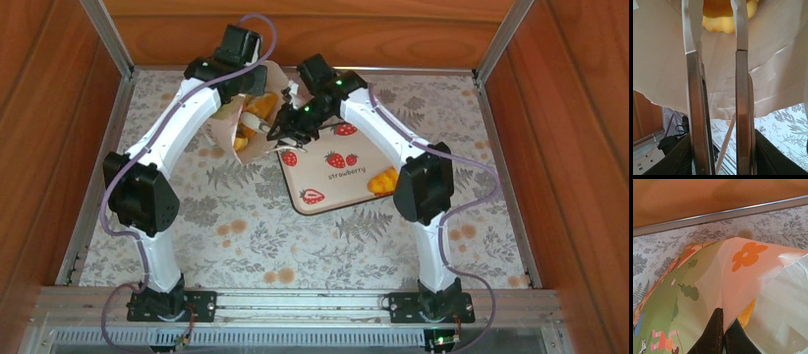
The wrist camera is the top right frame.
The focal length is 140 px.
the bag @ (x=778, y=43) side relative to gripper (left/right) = Right
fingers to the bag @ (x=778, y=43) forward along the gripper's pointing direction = 162 mm
